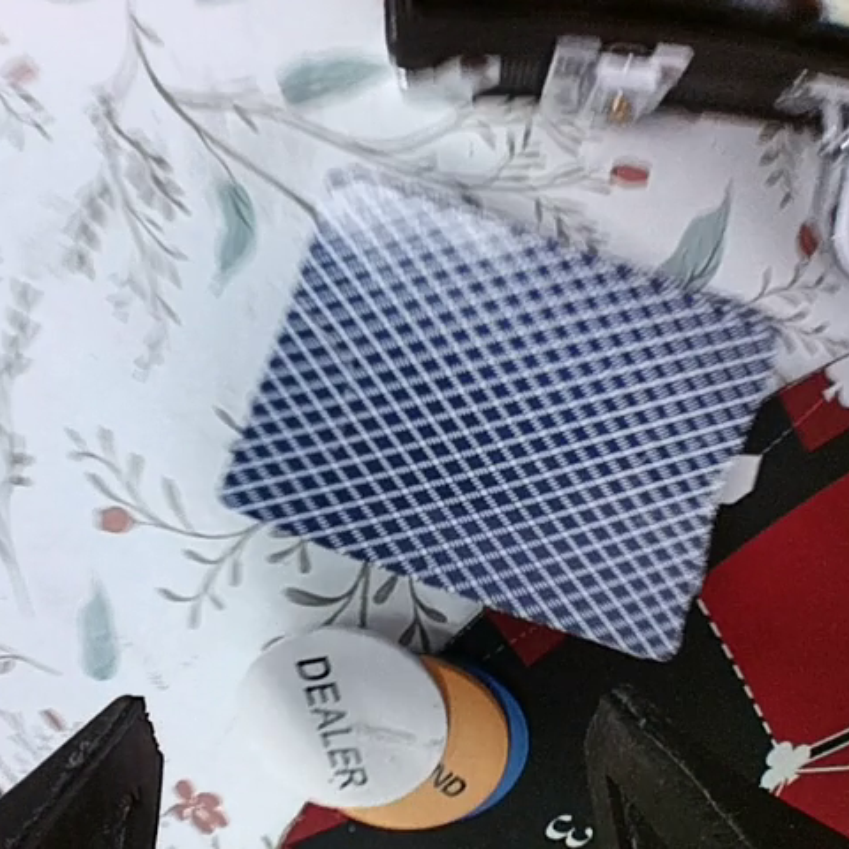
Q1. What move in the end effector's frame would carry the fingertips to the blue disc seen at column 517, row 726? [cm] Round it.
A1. In the gripper's own frame, the offset from the fingertips to the blue disc seen at column 517, row 726 is 3 centimetres right, 3 centimetres down and 2 centimetres forward.

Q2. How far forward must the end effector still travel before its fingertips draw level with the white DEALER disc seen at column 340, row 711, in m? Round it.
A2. It's 0.02 metres.

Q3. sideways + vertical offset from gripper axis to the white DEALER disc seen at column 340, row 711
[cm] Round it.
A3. Move the gripper 1 centimetre left and 2 centimetres down.

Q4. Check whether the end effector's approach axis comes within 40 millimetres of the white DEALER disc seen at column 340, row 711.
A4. Yes.

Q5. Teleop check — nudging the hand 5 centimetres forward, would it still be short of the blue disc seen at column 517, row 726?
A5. No.

